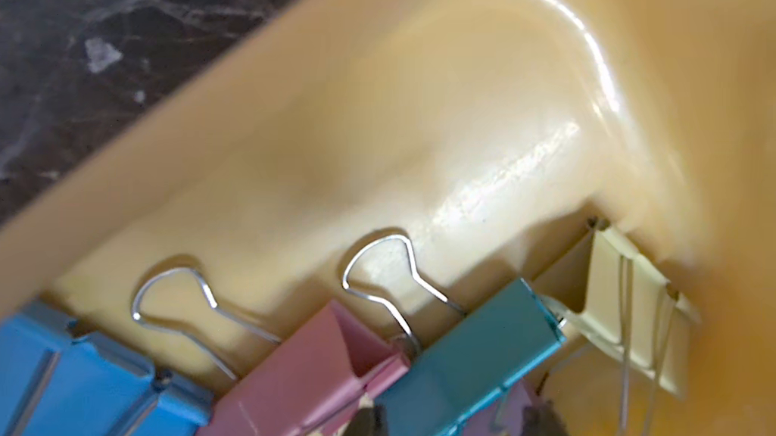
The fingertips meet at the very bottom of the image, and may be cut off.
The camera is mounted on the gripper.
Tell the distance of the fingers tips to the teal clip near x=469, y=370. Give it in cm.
3.3
